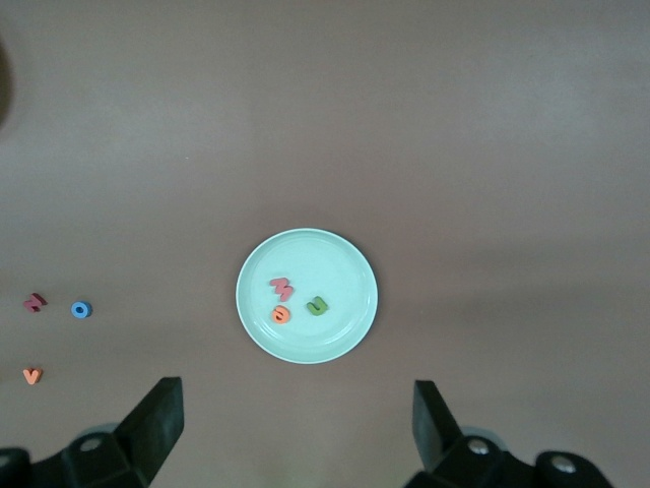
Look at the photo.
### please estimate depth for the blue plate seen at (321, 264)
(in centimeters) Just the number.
56.4

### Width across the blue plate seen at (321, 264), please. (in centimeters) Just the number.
19.8

